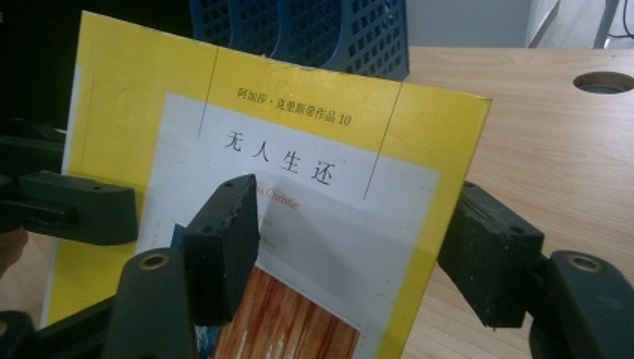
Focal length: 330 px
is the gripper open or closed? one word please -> open
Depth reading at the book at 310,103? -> Estimated at 92 mm.
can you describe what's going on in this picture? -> a yellow and white book with chinese text on its cover is tilted in front of dark gripper fingers. behind it there's a light wood-grain table with a round hole in it and a blue plastic basket with a perforated side.
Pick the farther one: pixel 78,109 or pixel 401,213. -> It's pixel 78,109.
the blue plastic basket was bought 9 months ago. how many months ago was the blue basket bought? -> it was bought 9 months ago.
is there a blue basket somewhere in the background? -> yes, at the top
